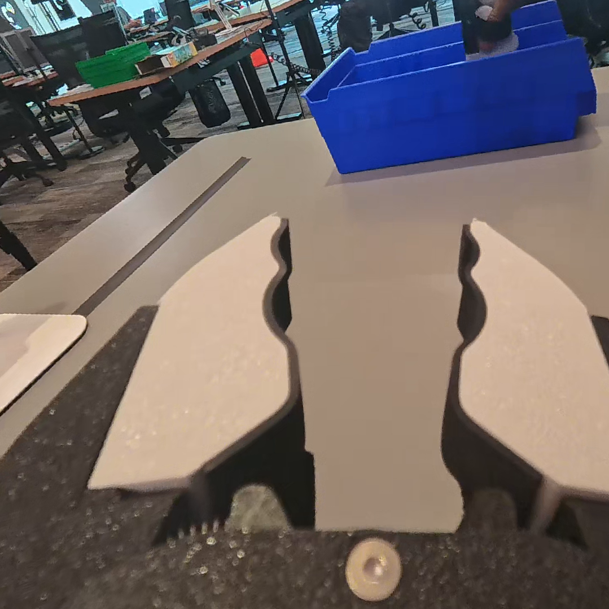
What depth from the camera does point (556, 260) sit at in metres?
0.299

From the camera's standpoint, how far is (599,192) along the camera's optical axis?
1.107 ft

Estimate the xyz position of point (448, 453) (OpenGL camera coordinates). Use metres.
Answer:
(0.026, -0.025, -0.078)

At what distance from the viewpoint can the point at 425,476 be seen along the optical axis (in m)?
0.226

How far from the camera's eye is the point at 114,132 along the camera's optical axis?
3.039 metres

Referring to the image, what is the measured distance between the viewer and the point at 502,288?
0.303 ft

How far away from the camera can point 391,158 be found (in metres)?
0.497

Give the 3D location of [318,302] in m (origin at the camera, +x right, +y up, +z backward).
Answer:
(0.016, 0.004, -0.363)

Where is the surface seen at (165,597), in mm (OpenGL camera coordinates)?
(-13, -29, -53)

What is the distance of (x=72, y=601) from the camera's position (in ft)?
0.181

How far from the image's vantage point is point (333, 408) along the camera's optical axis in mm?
279

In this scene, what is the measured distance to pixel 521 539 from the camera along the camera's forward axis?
0.170 feet
